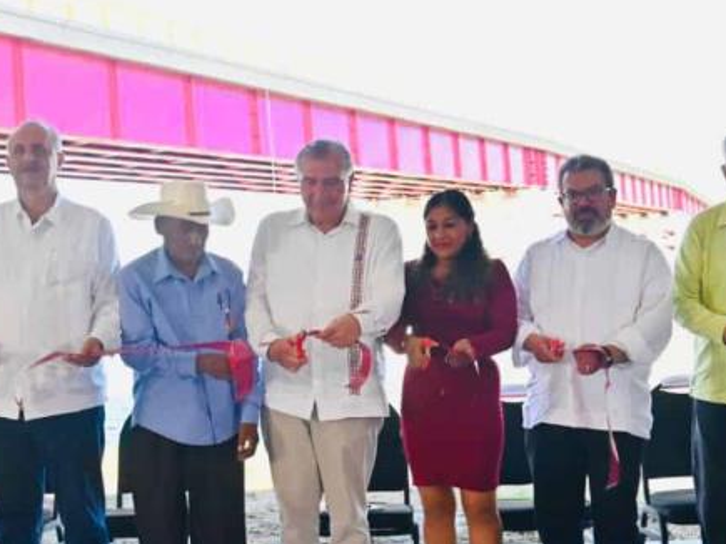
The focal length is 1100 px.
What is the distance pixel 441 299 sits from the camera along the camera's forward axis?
123 inches

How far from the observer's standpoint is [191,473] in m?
3.09

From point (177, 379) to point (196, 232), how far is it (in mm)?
418

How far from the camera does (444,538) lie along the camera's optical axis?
3118 mm

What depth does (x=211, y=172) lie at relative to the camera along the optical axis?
33.7 feet

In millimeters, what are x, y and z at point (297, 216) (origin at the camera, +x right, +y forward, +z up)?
(-190, 3202, 162)

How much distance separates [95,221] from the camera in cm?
318

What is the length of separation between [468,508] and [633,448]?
49 centimetres

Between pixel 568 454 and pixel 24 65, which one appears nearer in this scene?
pixel 568 454

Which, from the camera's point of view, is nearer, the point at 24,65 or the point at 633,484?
the point at 633,484

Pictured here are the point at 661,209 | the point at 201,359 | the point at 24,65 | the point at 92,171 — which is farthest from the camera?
the point at 661,209

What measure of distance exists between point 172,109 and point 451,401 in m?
6.65

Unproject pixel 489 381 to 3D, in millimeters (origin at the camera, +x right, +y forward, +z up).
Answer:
(352, 3097, -305)

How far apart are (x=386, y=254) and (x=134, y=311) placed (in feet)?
2.38

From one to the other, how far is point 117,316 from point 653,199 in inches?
417

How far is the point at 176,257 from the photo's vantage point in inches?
123

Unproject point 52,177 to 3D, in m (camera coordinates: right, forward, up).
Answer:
(-0.91, 3.18, 0.28)

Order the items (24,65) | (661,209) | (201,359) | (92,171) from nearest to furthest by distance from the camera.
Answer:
(201,359) < (24,65) < (92,171) < (661,209)

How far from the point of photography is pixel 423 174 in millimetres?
10904

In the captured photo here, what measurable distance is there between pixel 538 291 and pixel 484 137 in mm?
8454

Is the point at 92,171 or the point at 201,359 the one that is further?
the point at 92,171

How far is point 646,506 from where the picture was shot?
12.4 feet

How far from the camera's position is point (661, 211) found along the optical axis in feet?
44.2
